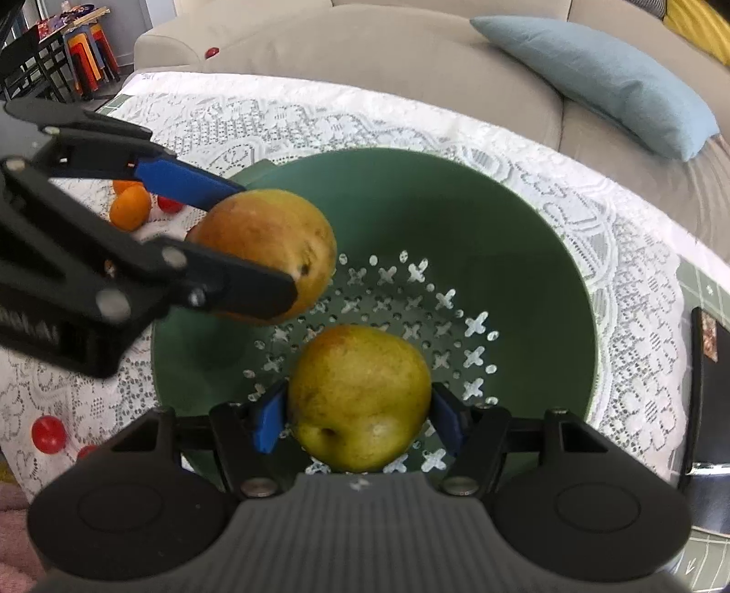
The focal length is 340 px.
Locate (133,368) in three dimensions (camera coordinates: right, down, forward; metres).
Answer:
(-0.165, 0.044, 0.206)

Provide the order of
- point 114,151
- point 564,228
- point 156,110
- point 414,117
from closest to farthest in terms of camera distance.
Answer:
point 114,151
point 564,228
point 414,117
point 156,110

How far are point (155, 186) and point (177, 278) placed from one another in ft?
0.28

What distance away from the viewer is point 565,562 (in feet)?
0.11

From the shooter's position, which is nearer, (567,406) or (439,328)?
(567,406)

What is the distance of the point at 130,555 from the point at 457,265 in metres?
0.22

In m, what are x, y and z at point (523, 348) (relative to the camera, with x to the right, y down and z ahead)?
(0.092, 0.023, 0.177)

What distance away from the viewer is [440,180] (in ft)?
0.60

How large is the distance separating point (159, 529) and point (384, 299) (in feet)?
0.66

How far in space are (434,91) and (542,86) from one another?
0.741ft

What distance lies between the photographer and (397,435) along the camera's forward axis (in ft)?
0.37

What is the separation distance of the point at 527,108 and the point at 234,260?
0.50 meters

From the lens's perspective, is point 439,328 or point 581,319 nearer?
point 581,319

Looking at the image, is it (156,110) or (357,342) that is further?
(156,110)

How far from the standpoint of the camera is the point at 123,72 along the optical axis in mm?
1698

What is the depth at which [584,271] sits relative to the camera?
0.24 metres

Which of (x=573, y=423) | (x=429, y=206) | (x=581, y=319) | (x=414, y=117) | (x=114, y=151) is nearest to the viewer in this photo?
(x=573, y=423)

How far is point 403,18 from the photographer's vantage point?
57.1 centimetres

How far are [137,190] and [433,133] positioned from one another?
307 millimetres

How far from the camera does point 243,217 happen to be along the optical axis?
0.12m

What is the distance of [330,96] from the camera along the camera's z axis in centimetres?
38.2

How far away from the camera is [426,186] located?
19.0 centimetres

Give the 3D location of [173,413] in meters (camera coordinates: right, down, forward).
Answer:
(-0.053, 0.030, 0.083)
